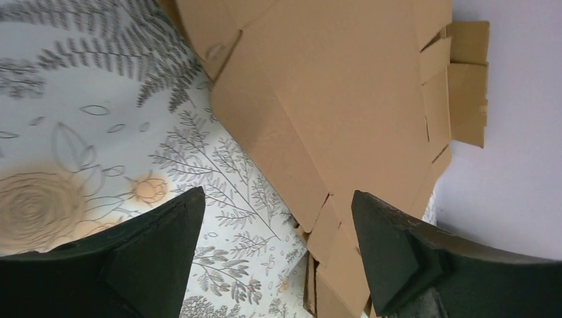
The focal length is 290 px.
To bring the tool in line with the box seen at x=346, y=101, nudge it right.
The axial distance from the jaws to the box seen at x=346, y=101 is 0.151 m.
